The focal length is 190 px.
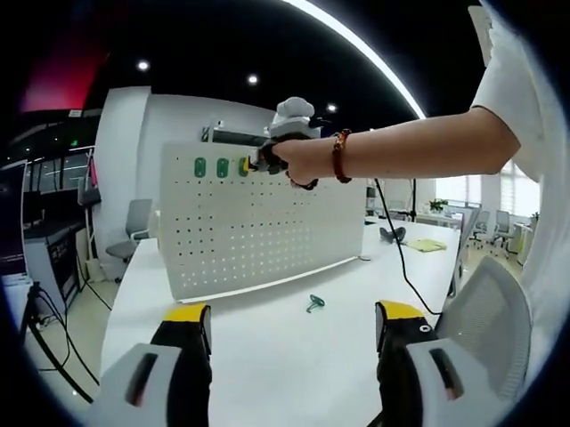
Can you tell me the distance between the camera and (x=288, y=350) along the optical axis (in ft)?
0.872

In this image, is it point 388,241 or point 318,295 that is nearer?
point 318,295

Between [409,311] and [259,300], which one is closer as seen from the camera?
[409,311]

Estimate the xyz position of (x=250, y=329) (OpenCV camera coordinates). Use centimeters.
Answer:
(-7.6, 21.8, 31.6)

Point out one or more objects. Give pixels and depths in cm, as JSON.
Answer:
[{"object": "spare green hook", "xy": [315, 303], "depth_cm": 41.3}, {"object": "white bench", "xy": [267, 347], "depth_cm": 27.0}]

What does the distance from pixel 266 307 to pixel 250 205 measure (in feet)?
0.802

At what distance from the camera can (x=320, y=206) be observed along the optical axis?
581mm

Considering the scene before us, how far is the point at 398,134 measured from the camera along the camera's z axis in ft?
0.517

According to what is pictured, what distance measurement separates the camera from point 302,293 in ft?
1.548

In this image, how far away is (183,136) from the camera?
2250 mm

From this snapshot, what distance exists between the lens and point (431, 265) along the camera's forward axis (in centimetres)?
59.4

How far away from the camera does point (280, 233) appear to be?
509 millimetres

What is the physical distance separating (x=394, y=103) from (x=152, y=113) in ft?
14.179

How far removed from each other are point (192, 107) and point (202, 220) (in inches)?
112.09

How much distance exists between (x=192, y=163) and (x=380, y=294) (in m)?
0.564

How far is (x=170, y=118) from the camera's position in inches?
81.84

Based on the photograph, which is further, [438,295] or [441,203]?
[441,203]

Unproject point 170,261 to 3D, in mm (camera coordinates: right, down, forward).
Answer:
(-262, 95, 346)
